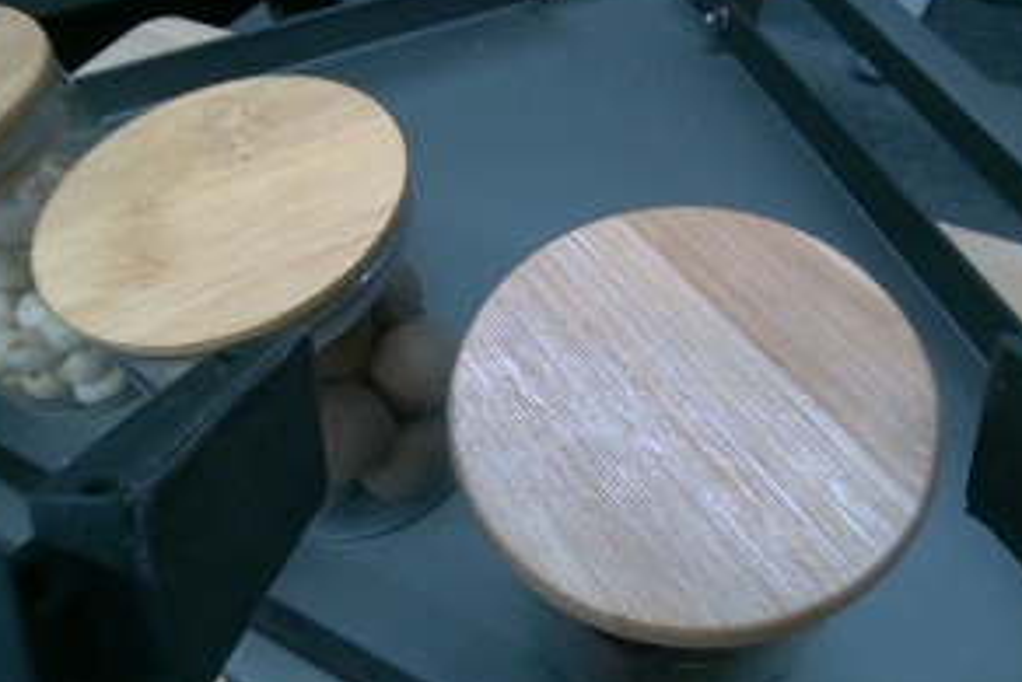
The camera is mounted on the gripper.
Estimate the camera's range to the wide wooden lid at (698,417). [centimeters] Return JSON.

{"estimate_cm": 10.0}

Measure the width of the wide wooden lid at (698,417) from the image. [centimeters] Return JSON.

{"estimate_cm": 6.4}

